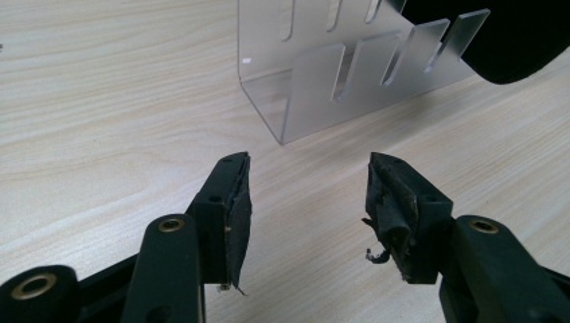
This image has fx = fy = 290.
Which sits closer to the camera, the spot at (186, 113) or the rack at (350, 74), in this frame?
The rack at (350, 74).
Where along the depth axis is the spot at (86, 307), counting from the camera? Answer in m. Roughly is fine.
About 0.06 m.
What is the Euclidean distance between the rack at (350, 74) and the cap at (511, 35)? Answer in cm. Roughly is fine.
About 10 cm.
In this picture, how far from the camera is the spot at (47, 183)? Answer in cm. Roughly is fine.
About 16 cm.
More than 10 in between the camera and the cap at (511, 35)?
Nope.
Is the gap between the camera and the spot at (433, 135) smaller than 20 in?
Yep.
